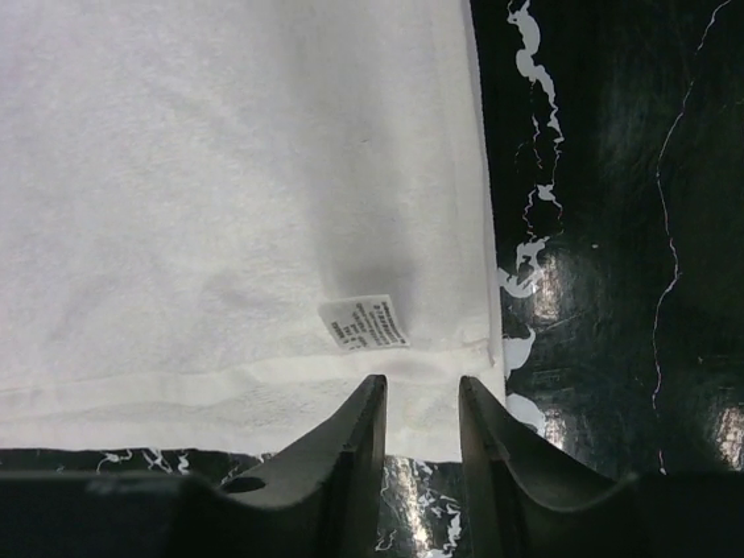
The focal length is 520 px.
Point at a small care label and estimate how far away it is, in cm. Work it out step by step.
Position in the image: (359, 322)
Opposite edges: (328, 328), (394, 320)
Size in the image = sqrt((394 - 328)^2 + (328 - 320)^2) = 66 px
Real size ≈ 2.5 cm
Distance = focal length * real size / size in the image = 520 * 2.5 / 66 = 19.7 cm
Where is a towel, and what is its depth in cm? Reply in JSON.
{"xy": [247, 218], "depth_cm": 17.7}
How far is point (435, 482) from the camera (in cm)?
23.2
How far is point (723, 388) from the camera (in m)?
0.186
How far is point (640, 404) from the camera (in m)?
0.195
